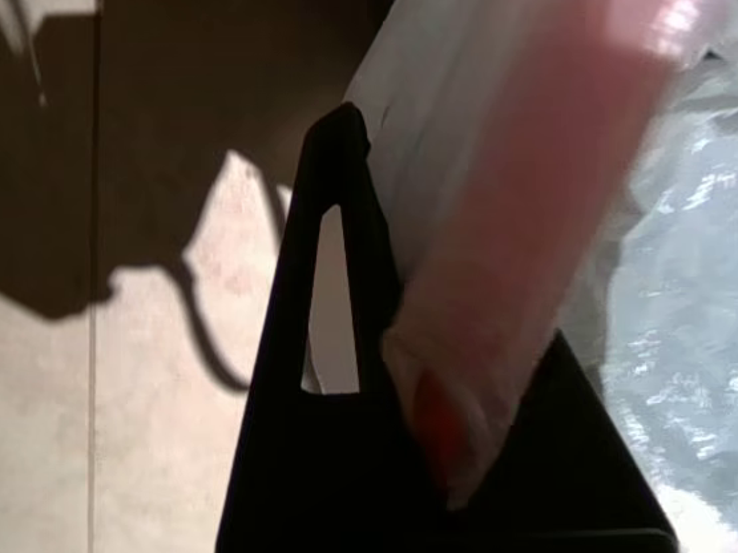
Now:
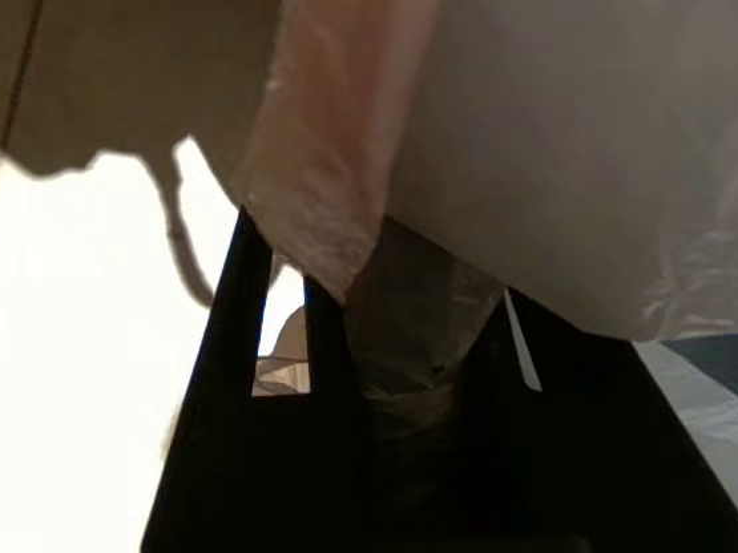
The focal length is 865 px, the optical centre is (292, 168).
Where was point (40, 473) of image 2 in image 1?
[190, 415]
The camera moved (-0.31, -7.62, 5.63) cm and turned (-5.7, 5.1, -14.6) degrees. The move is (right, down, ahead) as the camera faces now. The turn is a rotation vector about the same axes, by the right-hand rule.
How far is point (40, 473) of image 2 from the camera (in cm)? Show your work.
Match in image 1: (190, 415)
Lens distortion: small
With the camera's turn undone = (190, 415) rotated by (5.7, -5.1, 14.6) degrees = (66, 286)
Shift in y = 286 - 473 = -187 px
Pixels from centre = 286 - 168 = 118 px
Depth = (focal length × move down - pixels from centre × move ahead) / shift = (865 × (-7.62) - 118 × 5.63) / (-187) = (-6591.3 - 664.34) / (-187) = -7255.64 / (-187) = 38.8 cm
